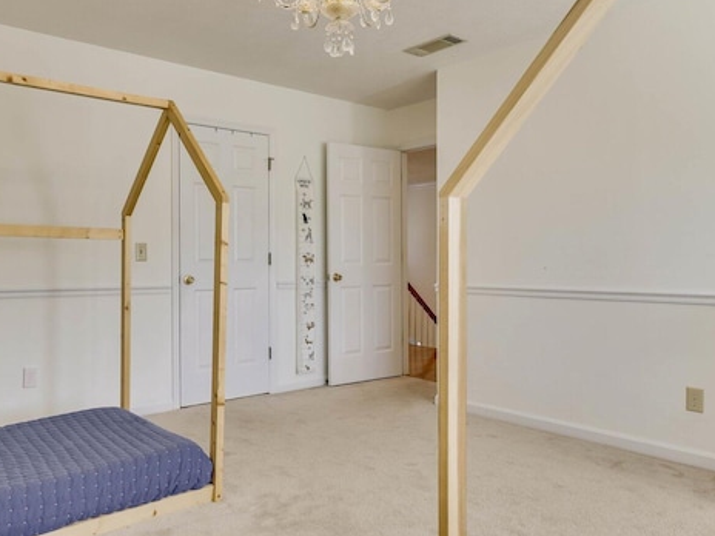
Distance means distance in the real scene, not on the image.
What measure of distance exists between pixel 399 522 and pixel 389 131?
12.5 ft

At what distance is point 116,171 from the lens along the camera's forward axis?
3702mm

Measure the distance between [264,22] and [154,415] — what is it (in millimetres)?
2588

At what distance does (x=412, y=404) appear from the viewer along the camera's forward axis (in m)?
4.14

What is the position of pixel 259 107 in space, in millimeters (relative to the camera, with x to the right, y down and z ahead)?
(-764, -1250, 4439)

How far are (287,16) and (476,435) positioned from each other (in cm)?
266

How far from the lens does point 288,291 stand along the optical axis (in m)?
4.64

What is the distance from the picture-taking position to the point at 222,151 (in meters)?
4.22

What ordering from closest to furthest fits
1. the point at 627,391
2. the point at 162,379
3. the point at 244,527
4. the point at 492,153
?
the point at 492,153
the point at 244,527
the point at 627,391
the point at 162,379

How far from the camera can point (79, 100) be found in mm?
3537

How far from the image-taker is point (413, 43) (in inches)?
144

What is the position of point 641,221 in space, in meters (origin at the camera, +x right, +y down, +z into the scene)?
(1.53, -0.25, 3.20)

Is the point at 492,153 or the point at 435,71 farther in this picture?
the point at 435,71

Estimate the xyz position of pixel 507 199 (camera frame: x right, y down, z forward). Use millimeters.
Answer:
(977, -448, 3833)

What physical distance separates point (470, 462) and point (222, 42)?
287 centimetres

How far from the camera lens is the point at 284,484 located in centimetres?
261

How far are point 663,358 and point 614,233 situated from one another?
0.72 meters

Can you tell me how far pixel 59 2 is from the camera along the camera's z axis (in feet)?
9.78

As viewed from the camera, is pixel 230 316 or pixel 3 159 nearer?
pixel 3 159

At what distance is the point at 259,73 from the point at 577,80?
2.16 meters

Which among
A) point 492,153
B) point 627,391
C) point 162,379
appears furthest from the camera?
point 162,379

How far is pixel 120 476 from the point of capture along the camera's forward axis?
2.10 meters

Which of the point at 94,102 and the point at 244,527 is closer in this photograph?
the point at 244,527
